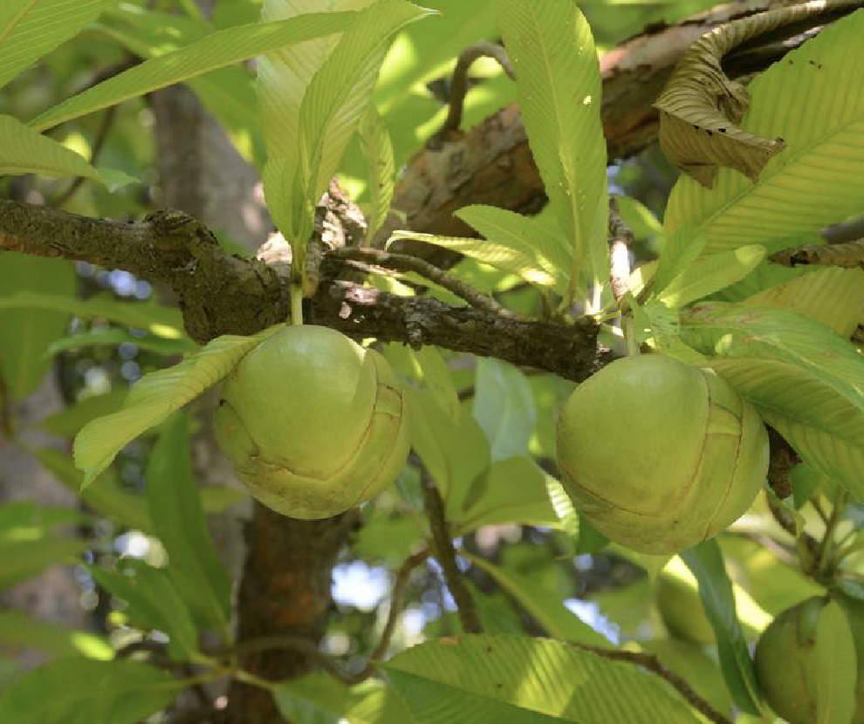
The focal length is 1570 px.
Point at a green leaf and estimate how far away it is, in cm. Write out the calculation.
Location: (193, 62)
Endpoints: (30, 122), (353, 15)
Size in pixels = sqrt((353 - 30)**2 + (122 - 15)**2) = 340 px
Real size ~ 17.4 cm
Distance from the camera = focal length * real size / size in pixels = 1570 * 17.4 / 340 = 80.3 cm
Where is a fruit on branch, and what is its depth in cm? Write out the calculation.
Location: (661, 454)
Endpoints: (558, 426), (764, 480)
Size in pixels = sqrt((764 - 558)**2 + (480 - 426)**2) = 213 px
Real size ~ 10.4 cm
Distance from the camera = focal length * real size / size in pixels = 1570 * 10.4 / 213 = 76.7 cm
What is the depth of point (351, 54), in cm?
80.5
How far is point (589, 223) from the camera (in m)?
0.884
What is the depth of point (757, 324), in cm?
77.6
